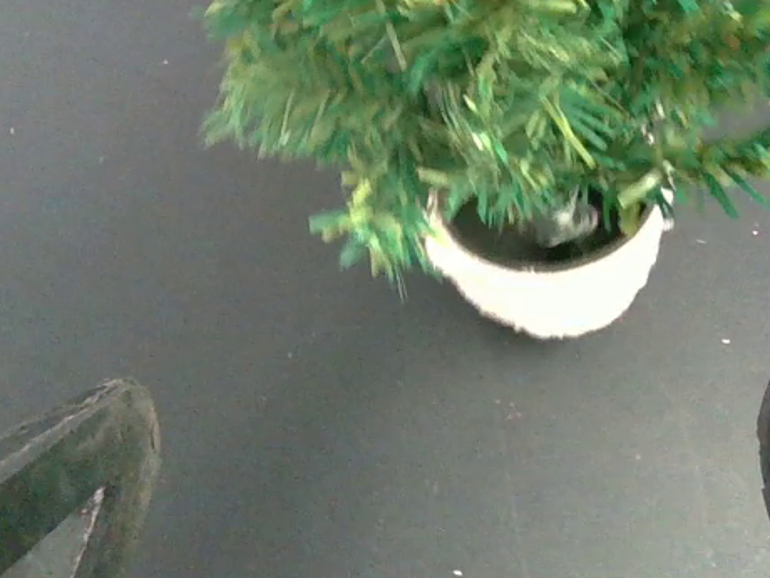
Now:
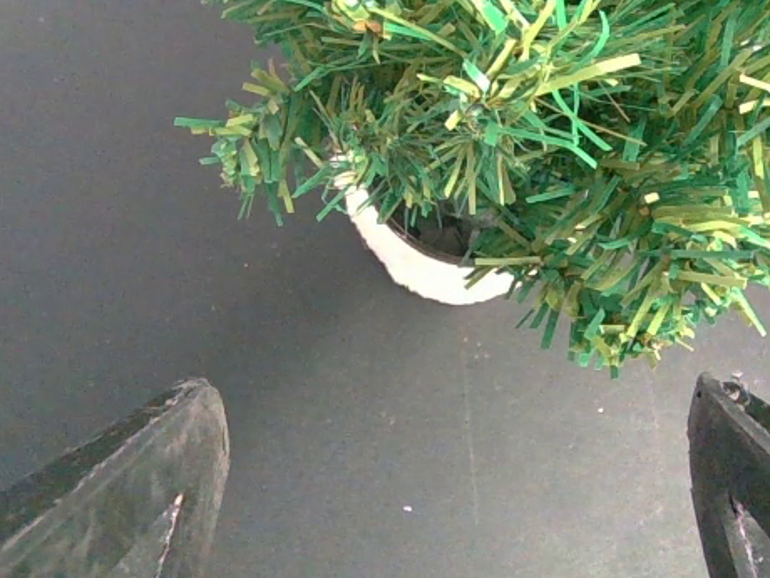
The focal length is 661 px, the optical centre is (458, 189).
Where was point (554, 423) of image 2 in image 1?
[593, 475]
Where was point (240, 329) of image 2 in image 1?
[289, 417]
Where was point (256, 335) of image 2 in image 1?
[304, 421]
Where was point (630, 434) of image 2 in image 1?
[671, 479]
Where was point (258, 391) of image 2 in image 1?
[310, 473]
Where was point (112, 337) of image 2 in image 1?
[178, 437]
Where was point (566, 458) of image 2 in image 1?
[609, 509]
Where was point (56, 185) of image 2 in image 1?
[121, 305]
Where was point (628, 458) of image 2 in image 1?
[672, 503]
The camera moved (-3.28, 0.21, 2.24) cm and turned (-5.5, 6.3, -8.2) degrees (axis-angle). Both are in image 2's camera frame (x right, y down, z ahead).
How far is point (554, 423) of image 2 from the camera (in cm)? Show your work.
Match in image 1: (593, 475)
Lens distortion: small
With the camera's turn undone = (593, 475) rotated by (5.5, -6.3, 8.2) degrees = (480, 410)
Shift in x = 480 − 554 = -74 px
Pixels from centre = 480 − 458 = 22 px
Depth = (focal length × move right − pixels from centre × move ahead) ÷ shift = (661 × (-3.28) − 22 × 2.24) ÷ (-74) = (-2168.08 − 49.28) ÷ (-74) = -2217.36 ÷ (-74) = 30.0 cm
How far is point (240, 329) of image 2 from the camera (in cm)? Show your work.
Match in image 1: (289, 417)
Lens distortion: small
With the camera's turn undone = (289, 417) rotated by (5.5, -6.3, 8.2) degrees = (188, 324)
Shift in x = 188 − 240 = -52 px
Pixels from centre = 188 − 458 = -270 px
Depth = (focal length × move right − pixels from centre × move ahead) ÷ shift = (661 × (-3.28) − (-270) × 2.24) ÷ (-52) = (-2168.08 − (-604.8)) ÷ (-52) = -1563.28 ÷ (-52) = 30.1 cm
